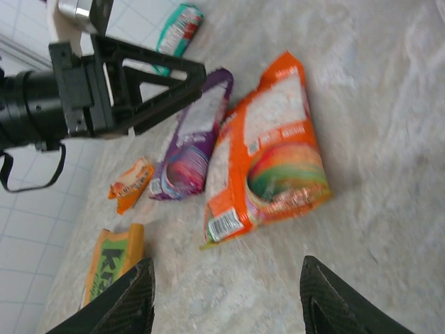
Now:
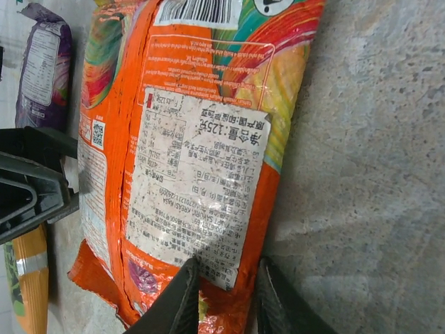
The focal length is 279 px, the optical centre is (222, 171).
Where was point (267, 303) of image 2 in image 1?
on the gripper
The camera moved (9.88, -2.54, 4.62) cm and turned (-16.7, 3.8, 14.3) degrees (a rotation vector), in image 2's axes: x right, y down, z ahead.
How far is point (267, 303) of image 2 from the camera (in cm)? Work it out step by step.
Same point in image 1: it moves with the camera, so can't triangulate
Estimated depth ≈ 7.5 cm
